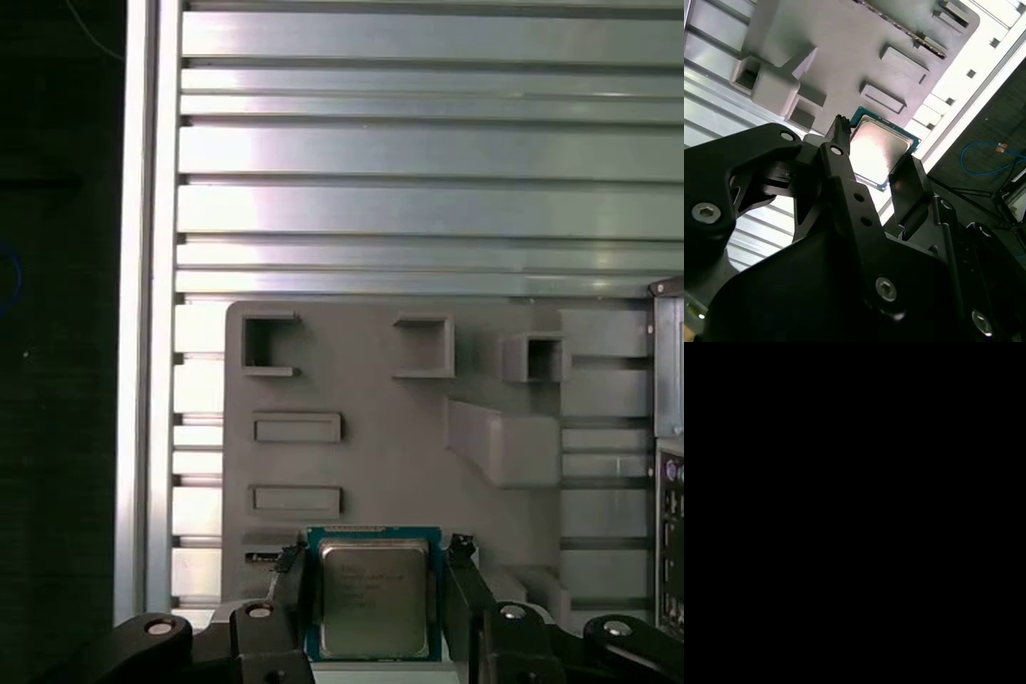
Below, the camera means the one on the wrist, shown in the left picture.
[request] For this image, is pixel (200, 425) less than 30 centimetres away from the camera? Return a boolean.
[reply] false
[request] Does the cpu at (371, 600) lie beyond 6 centimetres of the camera? Return a boolean.
[reply] true
[request] How much distance lies between the cpu at (371, 600) and pixel (0, 428), point to point? Answer in a sentence.
[reply] distance from the cpu at (371, 600) to pixel (0, 428) is roughly 130.7 centimetres
